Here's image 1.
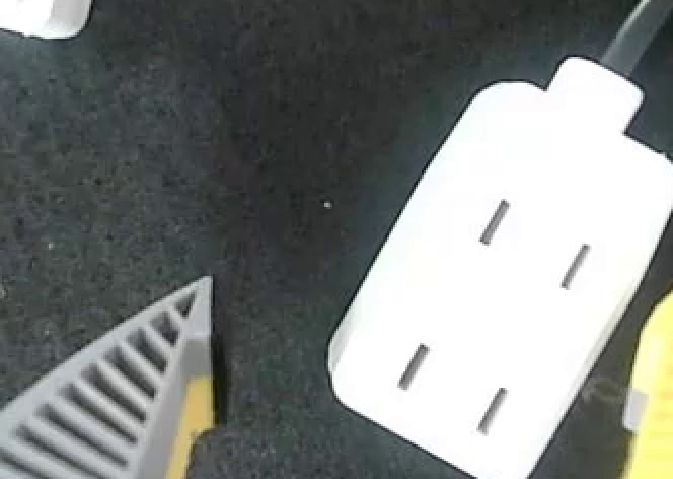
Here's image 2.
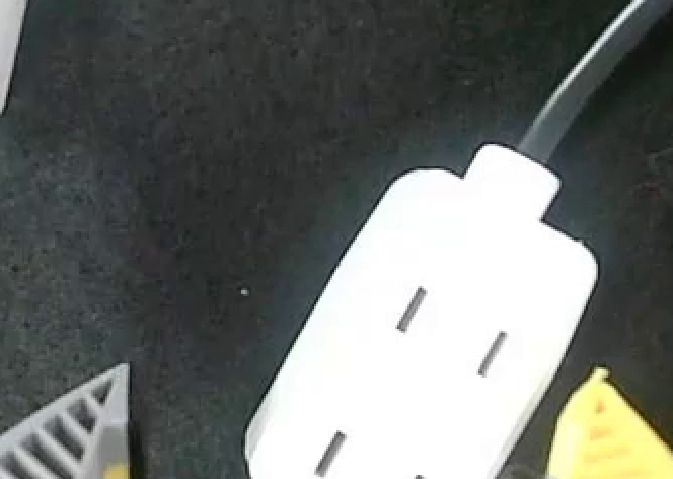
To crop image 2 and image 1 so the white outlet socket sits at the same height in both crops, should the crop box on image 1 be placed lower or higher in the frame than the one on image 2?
Higher
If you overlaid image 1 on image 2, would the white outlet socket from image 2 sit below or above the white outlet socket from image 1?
Below
